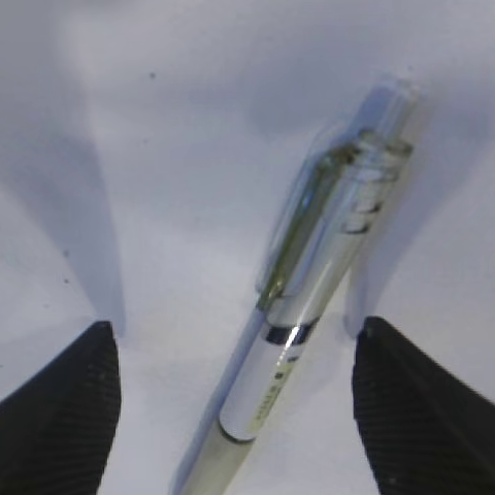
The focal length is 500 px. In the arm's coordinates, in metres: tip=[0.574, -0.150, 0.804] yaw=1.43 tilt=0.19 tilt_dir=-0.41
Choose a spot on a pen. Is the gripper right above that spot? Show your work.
Pen: pixel (344, 183)
Spot straight below the gripper: (233, 317)
Offset right in the image ≈ 0.022 m
Offset up in the image ≈ 0.040 m
Image right, in the arm's axes = (cos(yaw), sin(yaw)) = (cos(1.43), sin(1.43)) = (0.140, 0.990)
Image up, in the arm's axes = (-sin(yaw), cos(yaw)) = (-0.990, 0.140)
Move = offset right × image right + offset up × image up = 0.022 × (0.140, 0.990) + 0.040 × (-0.990, 0.140) = (-0.037, 0.027) m
Goal = tip + move = (0.574, -0.150) + (-0.037, 0.027) = (0.537, -0.123) m
Distance to move = √((-0.037)² + 0.027²) = 0.046 m
Lined up (within 0.02 m)? 0.046 ≥ 0.02, so no
